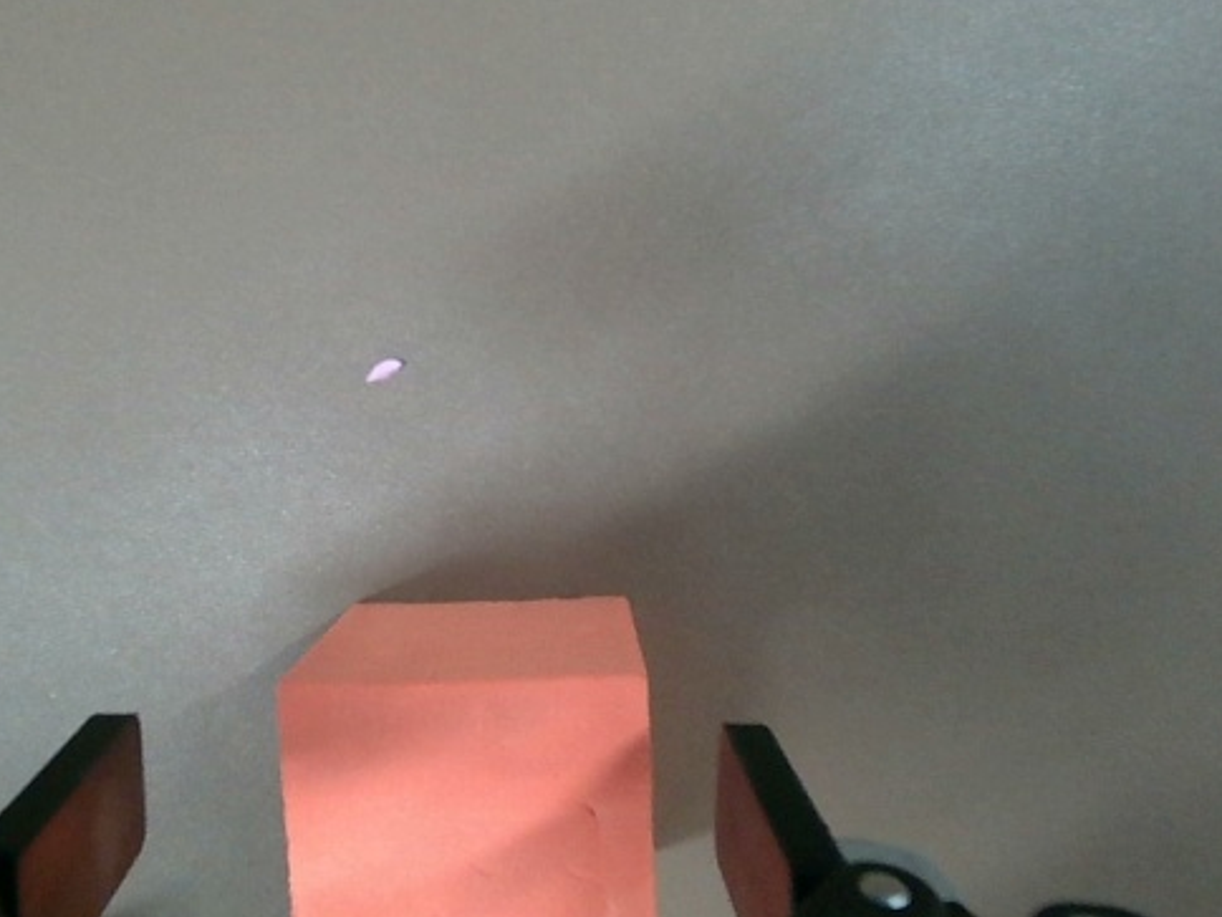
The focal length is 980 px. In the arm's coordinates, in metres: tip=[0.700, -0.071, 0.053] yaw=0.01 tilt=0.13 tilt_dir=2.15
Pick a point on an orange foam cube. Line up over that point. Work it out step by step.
Orange foam cube: at (463, 781)
Going straight down, the gripper lands at: (431, 772)
Gap right in the picture ~ 0.006 m
Gap up in the picture ~ -0.001 m
Picture right, in the arm's axes = (cos(yaw), sin(yaw)) = (cos(0.01), sin(0.01)) = (1.000, 0.010)
Picture up, in the arm's axes = (-sin(yaw), cos(yaw)) = (-0.010, 1.000)
Move = gap right * picture right + gap up * picture up = 0.006 * (1.000, 0.010) + (-0.001) * (-0.010, 1.000) = (0.006, -0.001) m
Goal = tip + move = (0.700, -0.071) + (0.006, -0.001) = (0.706, -0.072) m
Length of the move = sqrt(0.006**2 + (-0.001)**2) = 0.006 m
Lined up to begin with (within 0.02 m)? 0.006 < 0.02, so yes
